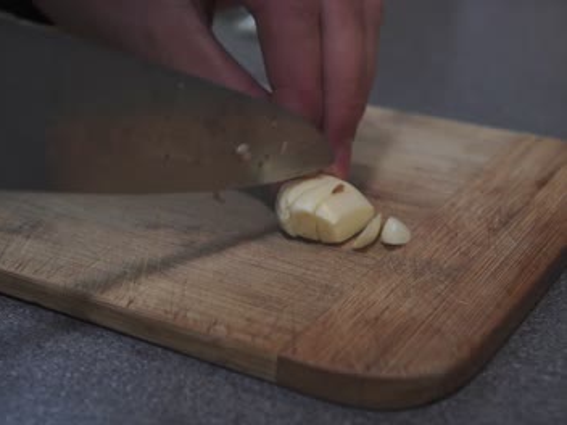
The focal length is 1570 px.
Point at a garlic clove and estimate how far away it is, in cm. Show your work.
Pixel: (303, 205)
Edge pixels: (287, 232), (321, 176)
Size in the image = sqrt((321 - 287)**2 + (232 - 176)**2) = 66 px
True size ~ 1.9 cm
Distance from the camera = focal length * true size / size in the image = 1570 * 1.9 / 66 = 45.2 cm
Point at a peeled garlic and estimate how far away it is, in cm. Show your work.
Pixel: (322, 210)
Edge pixels: (277, 206), (372, 213)
Size in the image = sqrt((372 - 277)**2 + (213 - 206)**2) = 95 px
True size ~ 2.8 cm
Distance from the camera = focal length * true size / size in the image = 1570 * 2.8 / 95 = 46.3 cm
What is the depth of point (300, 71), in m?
0.474
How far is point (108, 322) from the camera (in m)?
0.428
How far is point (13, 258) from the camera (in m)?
0.447
